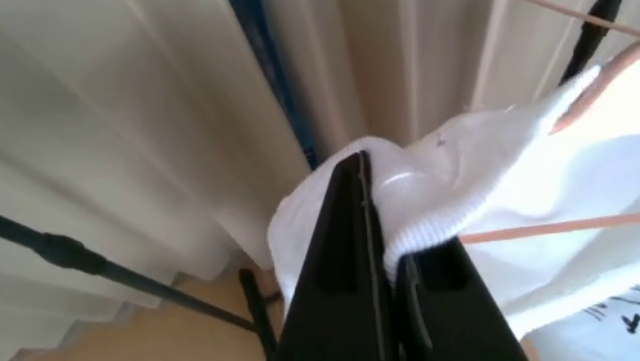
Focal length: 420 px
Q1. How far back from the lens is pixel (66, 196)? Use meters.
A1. ~0.693 m

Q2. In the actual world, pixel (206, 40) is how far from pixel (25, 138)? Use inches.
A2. ~10.6 in

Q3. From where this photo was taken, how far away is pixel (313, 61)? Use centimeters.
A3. ~65.7 cm

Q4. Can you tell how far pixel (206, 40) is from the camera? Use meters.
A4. ~0.568 m

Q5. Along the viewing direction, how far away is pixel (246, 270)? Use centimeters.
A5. ~130.6 cm

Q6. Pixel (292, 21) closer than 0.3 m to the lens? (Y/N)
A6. N

